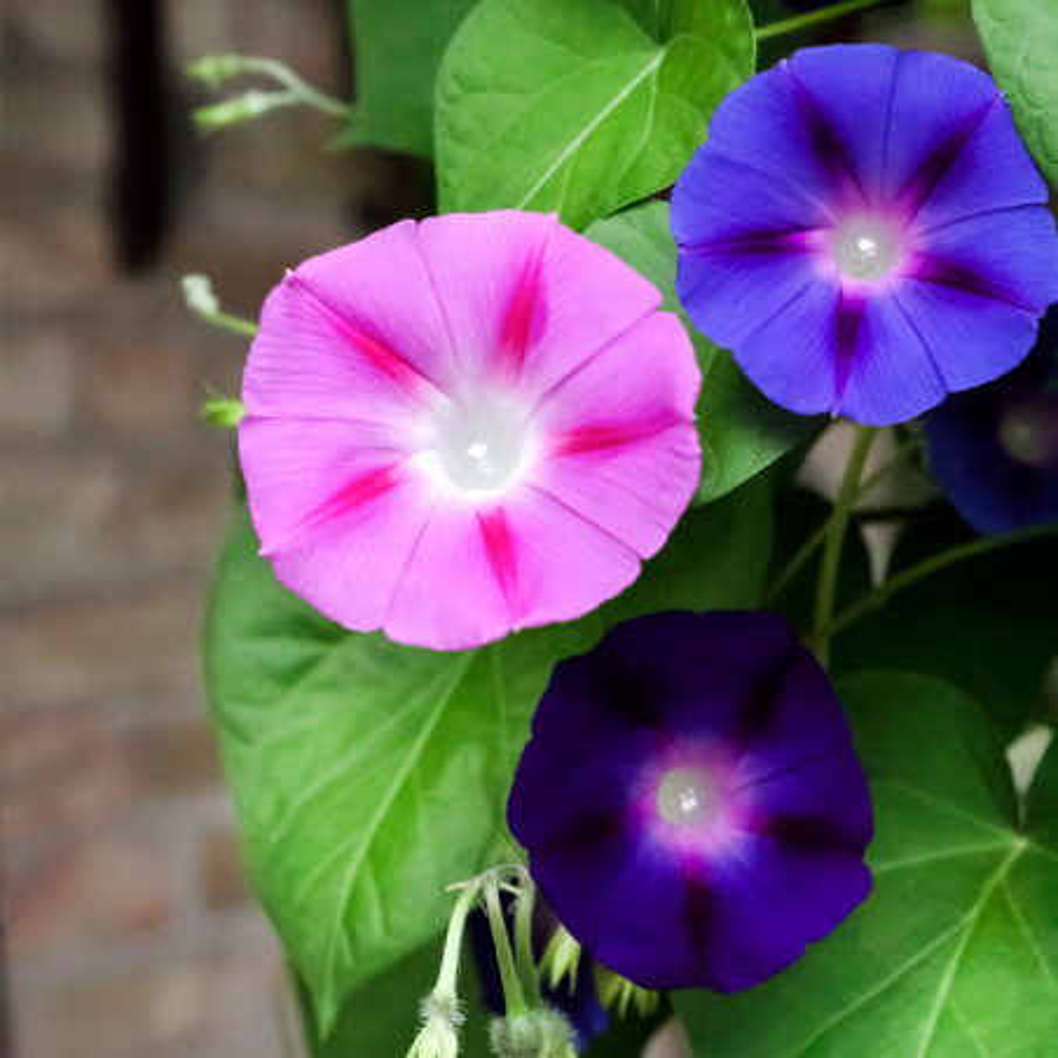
grip width for the purple morning glory flower at (696, 799): 2.1 inches.
the pink morning glory flower at (464, 427) breadth: 2.3 inches.
the green stem at (839, 541) span across: 0.1 inches.
